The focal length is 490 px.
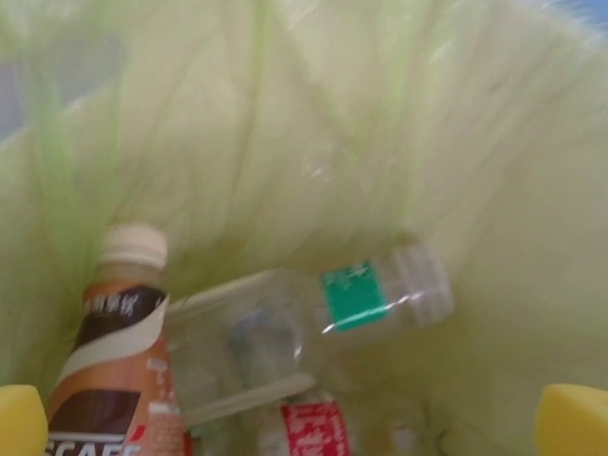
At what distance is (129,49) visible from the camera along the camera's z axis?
0.527ft

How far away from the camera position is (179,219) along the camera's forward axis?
26.3 cm

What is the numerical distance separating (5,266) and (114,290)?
0.046m

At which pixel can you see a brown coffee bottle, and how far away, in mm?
[111, 400], 186 mm

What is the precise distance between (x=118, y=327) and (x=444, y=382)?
18.1cm

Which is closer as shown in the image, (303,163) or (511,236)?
(511,236)

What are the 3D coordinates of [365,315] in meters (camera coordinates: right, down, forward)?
(0.030, 0.042, 0.239)

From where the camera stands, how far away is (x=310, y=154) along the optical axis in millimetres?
235

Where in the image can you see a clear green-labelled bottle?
[318,305]

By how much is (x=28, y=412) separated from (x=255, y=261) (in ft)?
0.779

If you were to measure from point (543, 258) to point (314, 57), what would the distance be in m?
0.122

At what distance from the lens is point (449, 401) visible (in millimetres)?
276

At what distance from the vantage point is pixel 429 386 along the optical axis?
0.959 feet

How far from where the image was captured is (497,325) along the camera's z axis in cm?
23.4

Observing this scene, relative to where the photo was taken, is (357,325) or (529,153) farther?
(357,325)

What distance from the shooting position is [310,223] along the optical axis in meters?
0.281

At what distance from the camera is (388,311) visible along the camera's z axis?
9.41 inches

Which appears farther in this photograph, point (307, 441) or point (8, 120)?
point (307, 441)

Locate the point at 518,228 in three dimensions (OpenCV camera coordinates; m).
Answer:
(0.089, 0.000, 0.206)
